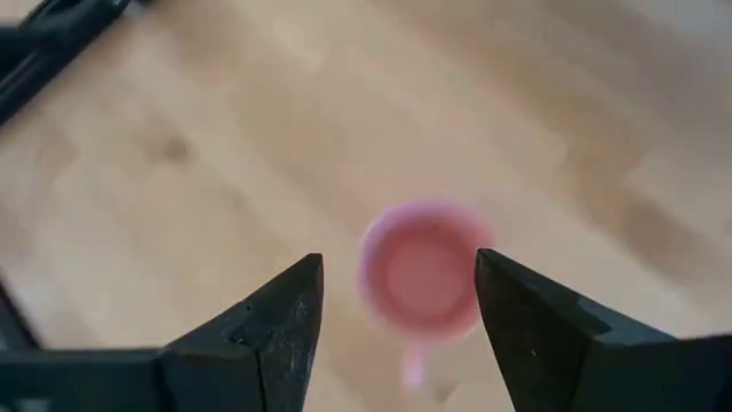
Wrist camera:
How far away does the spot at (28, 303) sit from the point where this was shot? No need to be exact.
about 37 cm
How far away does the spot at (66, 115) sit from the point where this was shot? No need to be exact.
about 42 cm
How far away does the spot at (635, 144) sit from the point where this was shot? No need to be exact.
about 31 cm
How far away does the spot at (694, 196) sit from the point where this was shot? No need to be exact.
about 30 cm
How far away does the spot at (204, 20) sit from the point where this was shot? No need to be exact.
about 42 cm
